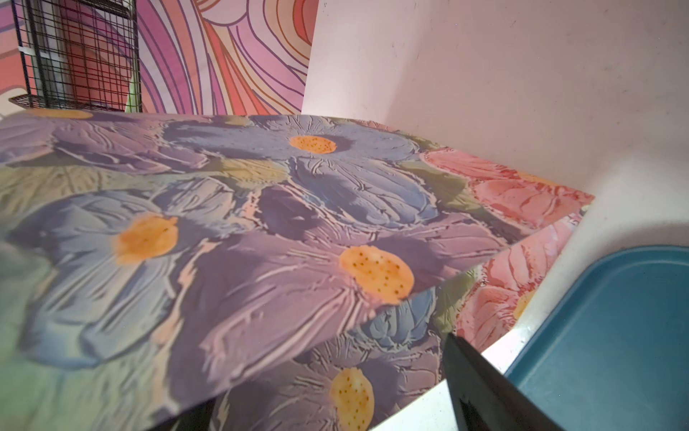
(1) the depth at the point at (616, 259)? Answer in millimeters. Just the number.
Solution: 141
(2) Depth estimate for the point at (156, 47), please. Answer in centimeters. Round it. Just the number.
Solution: 40
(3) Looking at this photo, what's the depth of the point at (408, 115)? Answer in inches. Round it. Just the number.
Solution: 11
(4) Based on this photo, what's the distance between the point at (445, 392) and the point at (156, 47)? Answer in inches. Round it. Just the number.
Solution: 24
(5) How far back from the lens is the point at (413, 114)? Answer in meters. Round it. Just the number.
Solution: 0.27
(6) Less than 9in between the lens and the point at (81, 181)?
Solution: Yes.
